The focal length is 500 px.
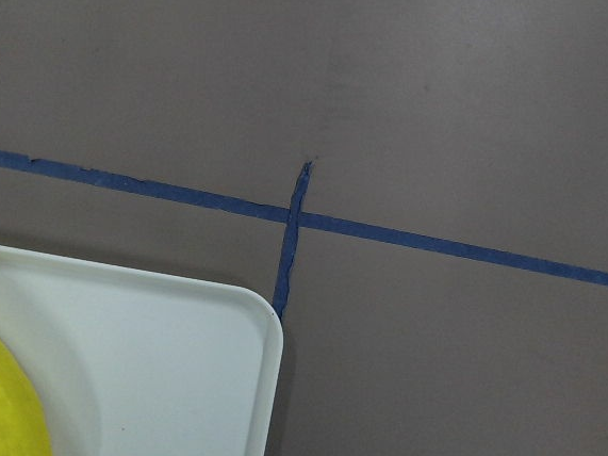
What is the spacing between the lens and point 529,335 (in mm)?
353

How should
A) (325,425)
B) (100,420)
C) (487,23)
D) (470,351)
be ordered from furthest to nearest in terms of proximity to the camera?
(487,23), (470,351), (325,425), (100,420)

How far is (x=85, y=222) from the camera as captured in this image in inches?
12.11

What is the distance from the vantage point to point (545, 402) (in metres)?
0.35

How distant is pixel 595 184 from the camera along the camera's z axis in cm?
37.5

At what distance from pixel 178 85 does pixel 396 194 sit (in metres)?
0.16

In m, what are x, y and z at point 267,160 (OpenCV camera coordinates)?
(-0.024, -0.045, 0.332)

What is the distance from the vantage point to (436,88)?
35.9cm

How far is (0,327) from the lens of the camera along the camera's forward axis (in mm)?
292

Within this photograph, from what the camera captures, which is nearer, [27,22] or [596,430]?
[27,22]

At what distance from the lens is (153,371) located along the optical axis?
0.30m

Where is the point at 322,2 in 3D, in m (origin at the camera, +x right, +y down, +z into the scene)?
(0.013, -0.158, 0.350)

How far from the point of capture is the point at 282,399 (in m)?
0.32

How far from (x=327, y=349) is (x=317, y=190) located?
0.11 meters

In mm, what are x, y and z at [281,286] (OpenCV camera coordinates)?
(-15, 38, 325)

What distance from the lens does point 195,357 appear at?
1.011 feet

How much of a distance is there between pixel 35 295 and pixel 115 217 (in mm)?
65

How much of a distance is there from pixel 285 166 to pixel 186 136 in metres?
0.07

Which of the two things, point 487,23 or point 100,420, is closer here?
point 100,420

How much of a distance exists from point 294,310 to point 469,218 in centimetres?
14.1

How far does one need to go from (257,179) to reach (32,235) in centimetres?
14.1

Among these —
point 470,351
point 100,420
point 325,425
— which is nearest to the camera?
point 100,420

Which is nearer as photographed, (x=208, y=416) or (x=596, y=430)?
(x=208, y=416)
